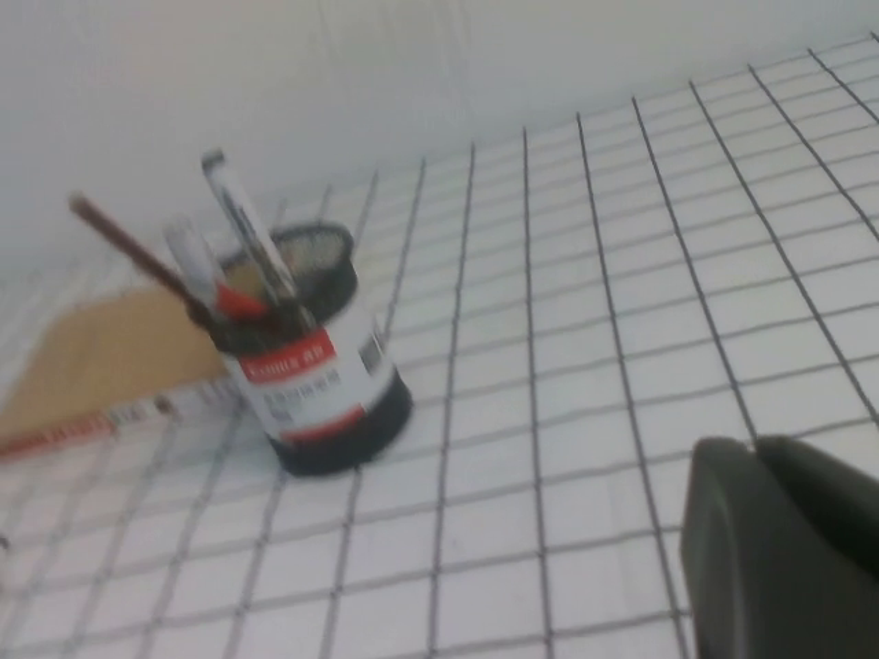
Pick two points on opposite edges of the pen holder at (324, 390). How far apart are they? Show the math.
Real size ≈ 7.6 cm
Opposite edges: (243, 394), (371, 315)
Size in pixels = √((371 − 243)² + (394 − 315)²) = 150 px
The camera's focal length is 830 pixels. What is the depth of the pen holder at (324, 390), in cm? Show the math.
Depth = focal length × real size / size in pixels = 830 × 7.6 / 150 = 42.1 cm
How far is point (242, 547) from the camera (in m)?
0.417
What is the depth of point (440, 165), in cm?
75.2
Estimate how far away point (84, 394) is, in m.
0.569
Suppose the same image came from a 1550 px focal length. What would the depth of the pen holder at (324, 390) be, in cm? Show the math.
Depth = focal length × real size / size in pixels = 1550 × 7.6 / 150 = 78.5 cm
